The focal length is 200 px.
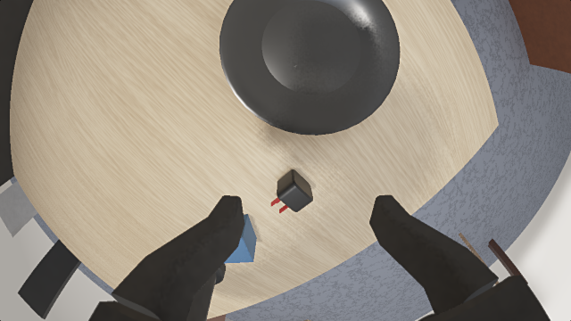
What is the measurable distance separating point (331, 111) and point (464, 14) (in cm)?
151.4

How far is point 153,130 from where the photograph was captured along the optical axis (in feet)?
0.643

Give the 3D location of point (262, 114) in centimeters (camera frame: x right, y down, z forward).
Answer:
(-2.0, -4.1, 17.6)

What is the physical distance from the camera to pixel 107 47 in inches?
5.91

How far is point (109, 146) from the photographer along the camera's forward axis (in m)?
0.202

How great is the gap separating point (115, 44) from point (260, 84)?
0.190 m

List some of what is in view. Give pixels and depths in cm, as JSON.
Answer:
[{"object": "plug", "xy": [293, 192], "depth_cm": 18.9}, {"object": "plate", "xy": [310, 61], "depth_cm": 16.9}]

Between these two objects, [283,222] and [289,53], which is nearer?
[289,53]

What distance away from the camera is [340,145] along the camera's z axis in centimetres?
20.7

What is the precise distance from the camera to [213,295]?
33.4 cm

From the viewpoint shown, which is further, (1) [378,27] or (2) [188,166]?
(2) [188,166]

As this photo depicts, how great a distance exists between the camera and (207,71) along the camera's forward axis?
0.174 m

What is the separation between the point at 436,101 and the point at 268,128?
19.7 cm

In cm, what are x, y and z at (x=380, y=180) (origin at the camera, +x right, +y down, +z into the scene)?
(11.4, 2.4, 22.5)

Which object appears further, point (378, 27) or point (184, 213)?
point (184, 213)

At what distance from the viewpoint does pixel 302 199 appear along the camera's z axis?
0.193 meters

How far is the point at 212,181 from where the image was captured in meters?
0.223

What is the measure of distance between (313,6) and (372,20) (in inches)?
2.19
